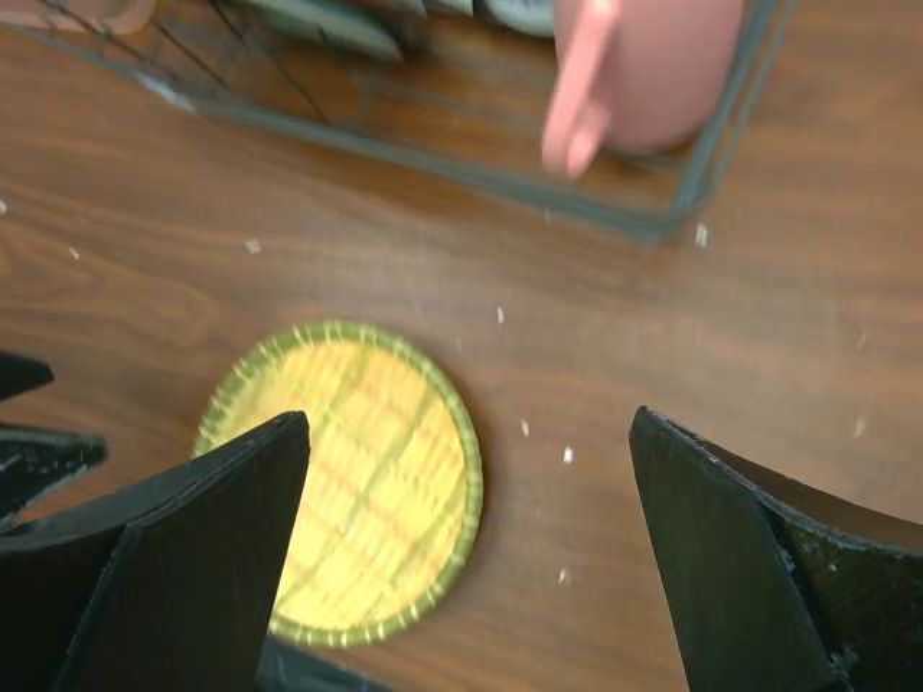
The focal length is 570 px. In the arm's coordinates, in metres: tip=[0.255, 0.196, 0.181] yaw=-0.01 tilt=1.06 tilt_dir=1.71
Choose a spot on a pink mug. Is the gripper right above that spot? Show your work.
Pink mug: at (642, 64)
Where the gripper would land: (554, 437)
Gap right in the image: about 0.054 m
Gap up in the image: about 0.148 m
Image right, in the arm's axes = (cos(yaw), sin(yaw)) = (cos(-0.01), sin(-0.01)) = (1.000, -0.010)
Image up, in the arm's axes = (-sin(yaw), cos(yaw)) = (0.010, 1.000)
Move = gap right * image right + gap up * image up = 0.054 * (1.000, -0.010) + 0.148 * (0.010, 1.000) = (0.055, 0.147) m
Target = tip + move = (0.255, 0.196) + (0.055, 0.147) = (0.310, 0.343) m
Length of the move = sqrt(0.055^2 + 0.147^2) = 0.157 m
Lined up (within 0.02 m)? 0.157 >= 0.02, so no
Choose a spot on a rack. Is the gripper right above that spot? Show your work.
Rack: at (450, 114)
Where the gripper would land: (554, 437)
Gap right in the image: about -0.056 m
Gap up in the image: about 0.195 m
Image right, in the arm's axes = (cos(yaw), sin(yaw)) = (cos(-0.01), sin(-0.01)) = (1.000, -0.010)
Image up, in the arm's axes = (-sin(yaw), cos(yaw)) = (0.010, 1.000)
Move = gap right * image right + gap up * image up = -0.056 * (1.000, -0.010) + 0.195 * (0.010, 1.000) = (-0.054, 0.196) m
Target = tip + move = (0.255, 0.196) + (-0.054, 0.196) = (0.201, 0.392) m
Length of the move = sqrt((-0.054)^2 + 0.196^2) = 0.203 m
Lined up (within 0.02 m)? 0.203 >= 0.02, so no
